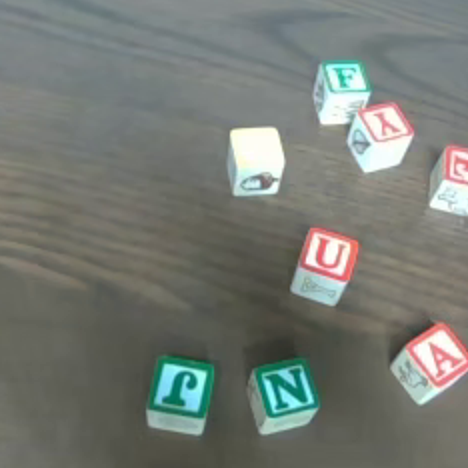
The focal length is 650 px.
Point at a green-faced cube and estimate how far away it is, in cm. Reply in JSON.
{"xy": [179, 399], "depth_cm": 32.6}
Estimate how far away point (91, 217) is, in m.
0.40
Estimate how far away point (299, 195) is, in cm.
42.8
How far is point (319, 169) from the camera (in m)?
0.44
